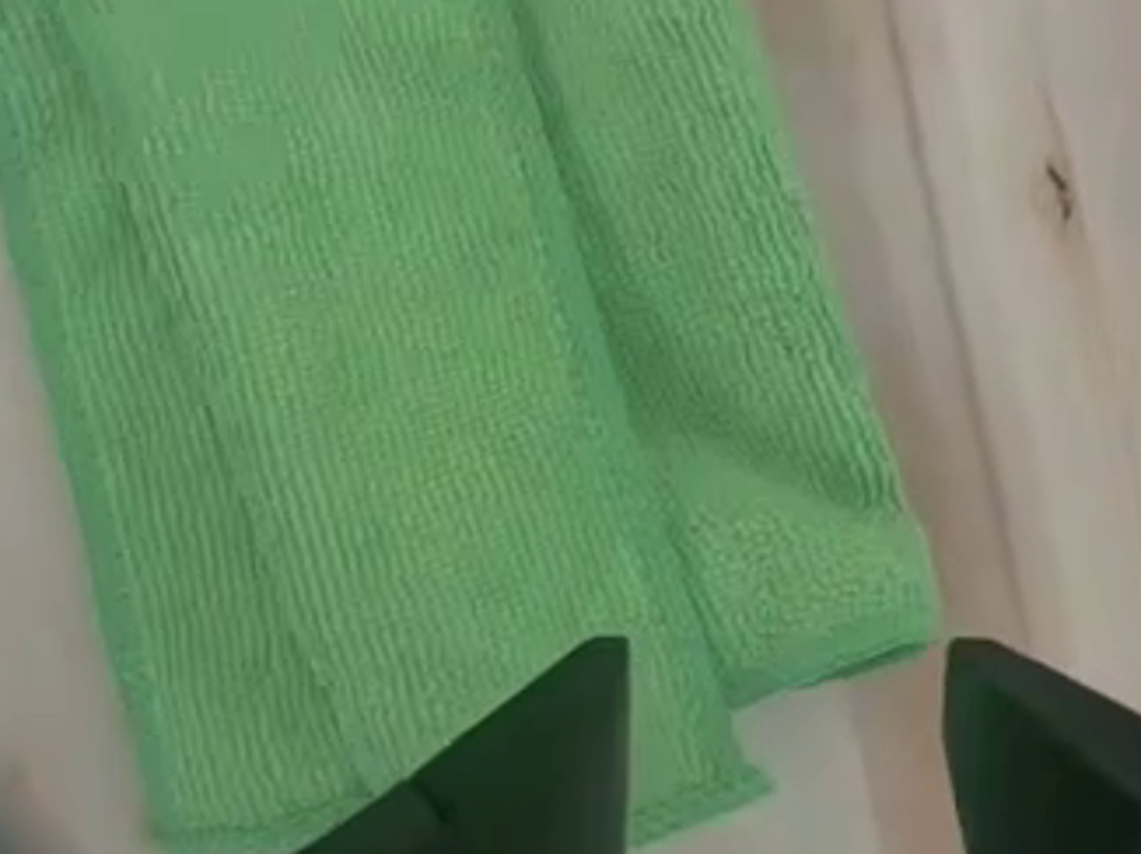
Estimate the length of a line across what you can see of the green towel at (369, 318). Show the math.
Real span ≈ 12.3 cm
Endpoints: (55, 398), (802, 210)
Span in the image = √((802 − 55)² + (398 − 210)²) = 770 px
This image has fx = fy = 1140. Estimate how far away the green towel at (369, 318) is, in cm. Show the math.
Distance from the camera = focal length × real span ÷ span in the image = 1140 × 12.3 ÷ 770 = 18.2 cm
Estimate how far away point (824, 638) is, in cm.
18.3
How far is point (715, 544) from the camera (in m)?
0.183
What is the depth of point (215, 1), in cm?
17.9
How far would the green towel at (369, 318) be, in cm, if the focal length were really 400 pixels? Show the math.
Distance from the camera = focal length × real span ÷ span in the image = 400 × 12.3 ÷ 770 = 6.4 cm
